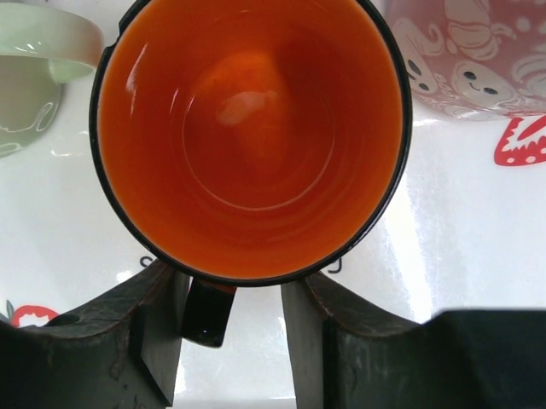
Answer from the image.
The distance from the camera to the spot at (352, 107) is 110 millimeters.
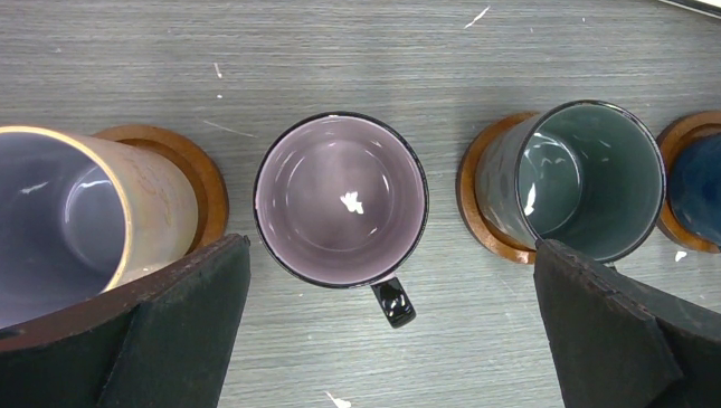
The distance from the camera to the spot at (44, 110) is 324 millimeters.
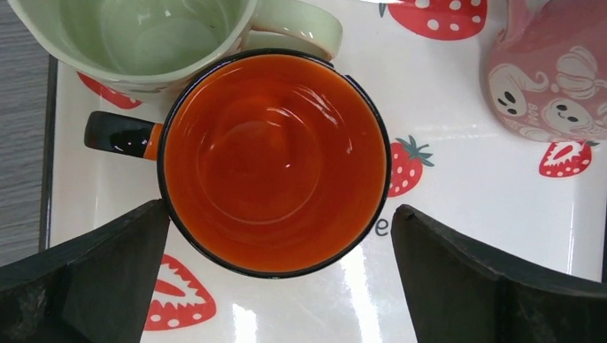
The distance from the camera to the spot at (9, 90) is 201 millimeters.
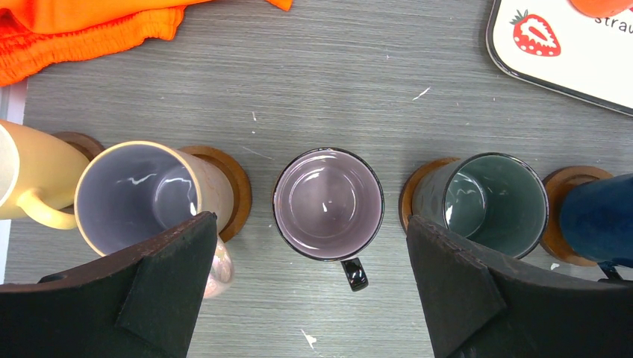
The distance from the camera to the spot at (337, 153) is 257 millimeters.
